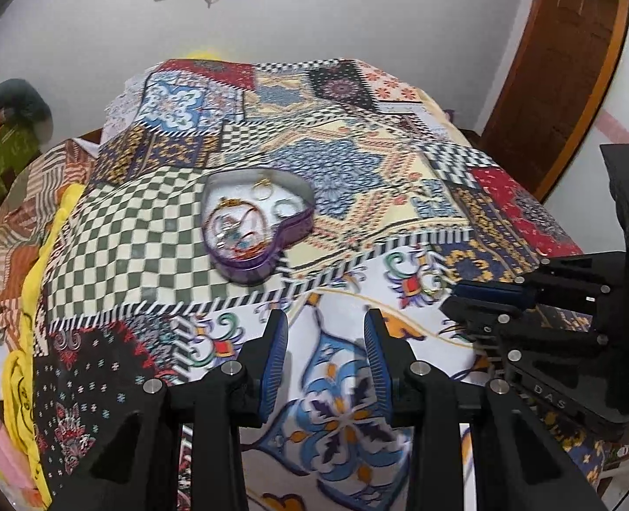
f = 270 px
Q1. How far away from the viewer does the purple heart-shaped tin located at <256, 269> sit? Give it in cm.
A1. It's 20.1 centimeters away.

Q2. How much is the distance from the purple heart-shaped tin located at <256, 269> to pixel <258, 112>? Give it in cm.
A2. Straight line: 39.4 centimeters.

Q3. Kindly provide the distance between the patchwork cloth located at <370, 151> and pixel <140, 103>. Give it in cm.
A3. Straight line: 42.7 centimeters.

Q4. Estimate how far from the lens pixel <258, 112> is. Give it in cm.
A4. I'd estimate 46.2 centimeters.

